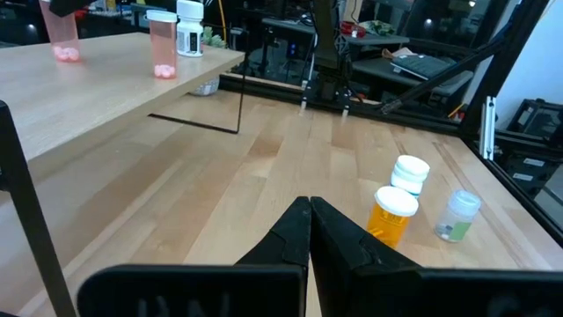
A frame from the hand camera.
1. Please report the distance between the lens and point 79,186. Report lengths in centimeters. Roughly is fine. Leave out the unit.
37
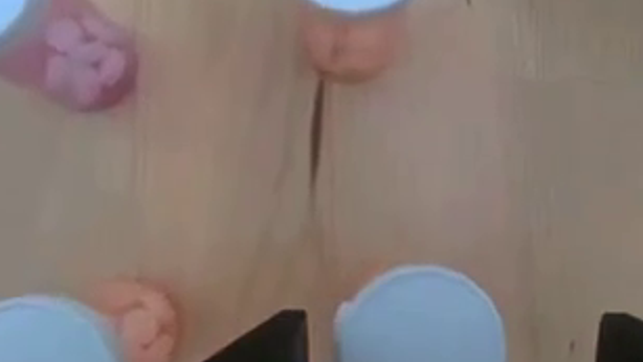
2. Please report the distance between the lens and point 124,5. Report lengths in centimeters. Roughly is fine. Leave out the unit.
17
